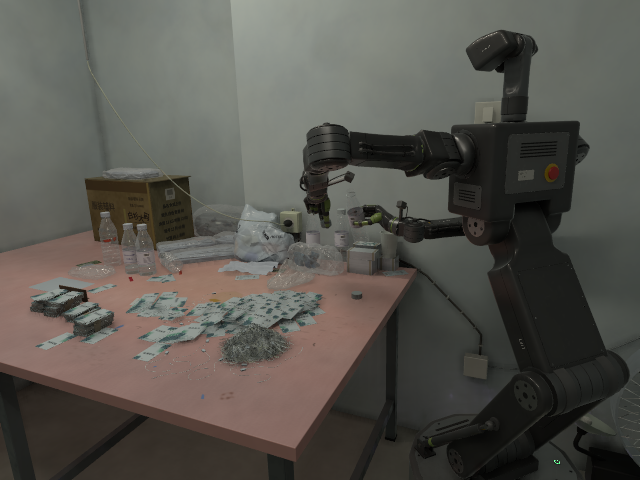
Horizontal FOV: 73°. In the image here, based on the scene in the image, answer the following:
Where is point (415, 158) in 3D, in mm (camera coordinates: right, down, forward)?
(221, -188, 1003)

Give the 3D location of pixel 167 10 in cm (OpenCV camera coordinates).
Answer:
(-79.0, -118.9, 224.7)

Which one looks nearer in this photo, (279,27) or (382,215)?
(382,215)

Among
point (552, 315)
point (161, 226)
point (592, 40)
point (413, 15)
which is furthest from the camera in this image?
point (161, 226)

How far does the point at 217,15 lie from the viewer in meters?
2.14

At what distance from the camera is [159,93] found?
2.39 m

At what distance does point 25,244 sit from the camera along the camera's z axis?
7.430 feet

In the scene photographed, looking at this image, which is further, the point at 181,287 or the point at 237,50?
the point at 237,50

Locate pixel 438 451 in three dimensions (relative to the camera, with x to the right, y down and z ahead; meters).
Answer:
(0.391, 0.698, 1.432)

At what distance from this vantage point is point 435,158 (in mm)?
1015

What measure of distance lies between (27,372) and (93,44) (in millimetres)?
2133

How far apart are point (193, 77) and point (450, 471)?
211.9 cm

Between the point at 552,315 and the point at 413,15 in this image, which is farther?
the point at 413,15

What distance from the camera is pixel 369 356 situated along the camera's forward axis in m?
1.91

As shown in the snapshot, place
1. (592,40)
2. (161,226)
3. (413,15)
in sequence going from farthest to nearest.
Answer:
(161,226) → (413,15) → (592,40)

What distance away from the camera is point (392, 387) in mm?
1776

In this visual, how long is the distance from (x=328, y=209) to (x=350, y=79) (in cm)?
60.1

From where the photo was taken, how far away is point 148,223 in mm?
2057

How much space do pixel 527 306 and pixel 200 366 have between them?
798mm

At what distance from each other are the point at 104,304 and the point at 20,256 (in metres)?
0.94

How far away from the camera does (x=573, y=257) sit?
58.68 inches

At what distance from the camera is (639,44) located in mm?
1285

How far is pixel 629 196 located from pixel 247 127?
1.43m
